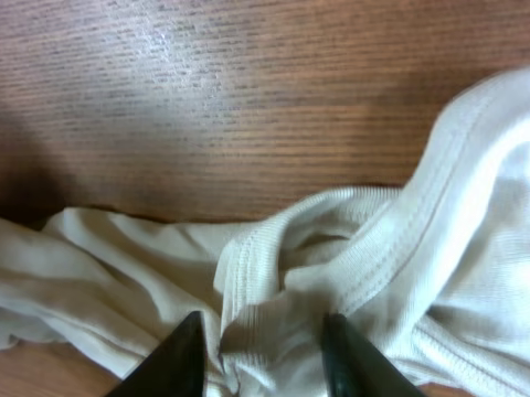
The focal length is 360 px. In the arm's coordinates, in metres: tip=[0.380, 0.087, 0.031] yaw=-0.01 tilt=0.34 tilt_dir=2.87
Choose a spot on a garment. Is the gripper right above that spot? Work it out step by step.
Garment: pixel (468, 264)
Spot straight below the gripper: (277, 317)
Error right in the image ≈ 0.050 m
Error up in the image ≈ 0.013 m
Image right, in the arm's axes = (cos(yaw), sin(yaw)) = (cos(-0.01), sin(-0.01)) = (1.000, -0.010)
Image up, in the arm's axes = (-sin(yaw), cos(yaw)) = (0.010, 1.000)
Move = error right × image right + error up × image up = 0.050 × (1.000, -0.010) + 0.013 × (0.010, 1.000) = (0.050, 0.012) m
Target = tip + move = (0.380, 0.087) + (0.050, 0.012) = (0.430, 0.099) m
Distance to move = √(0.050² + 0.012²) = 0.051 m
Lined up (within 0.02 m)? 0.051 ≥ 0.02, so no
